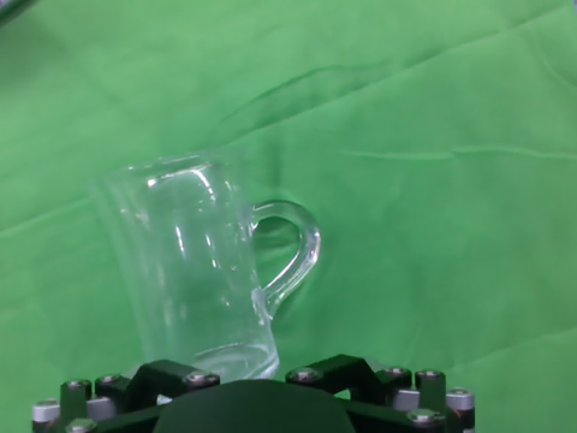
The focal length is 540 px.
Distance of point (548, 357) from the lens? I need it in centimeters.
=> Approx. 33.1 cm.
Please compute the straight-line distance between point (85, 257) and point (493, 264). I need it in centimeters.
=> Approx. 25.5 cm.
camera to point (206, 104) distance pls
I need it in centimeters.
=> Approx. 34.4 cm.
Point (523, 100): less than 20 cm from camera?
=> No.
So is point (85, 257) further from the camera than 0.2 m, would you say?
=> Yes.
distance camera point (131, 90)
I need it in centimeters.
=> Approx. 34.6 cm.
